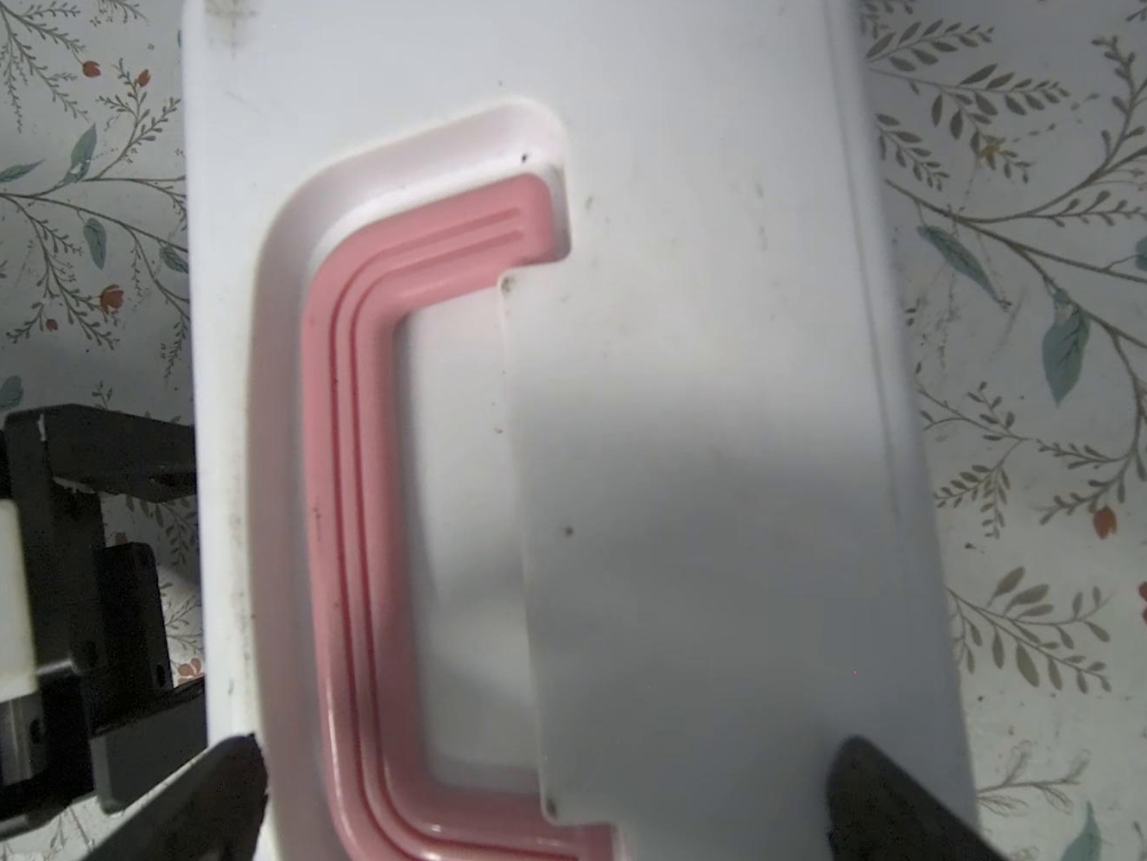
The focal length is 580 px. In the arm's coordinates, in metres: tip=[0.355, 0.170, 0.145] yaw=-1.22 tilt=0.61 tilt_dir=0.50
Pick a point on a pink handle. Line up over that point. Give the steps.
Pink handle: at (451, 847)
Going straight down, the gripper lands at: (543, 758)
Gap right in the picture ≈ -0.017 m
Gap up in the picture ≈ -0.018 m
Picture right, in the arm's axes = (cos(yaw), sin(yaw)) = (cos(-1.22), sin(-1.22)) = (0.344, -0.939)
Picture up, in the arm's axes = (-sin(yaw), cos(yaw)) = (0.939, 0.344)
Move = gap right · picture right + gap up · picture up = -0.017 · (0.344, -0.939) + (-0.018) · (0.939, 0.344) = (-0.023, 0.010) m
Target = tip + move = (0.355, 0.170) + (-0.023, 0.010) = (0.332, 0.180) m
Length of the move = √((-0.023)² + 0.010²) = 0.025 m
Lined up to begin with (within 0.02 m)? 0.025 ≥ 0.02, so no
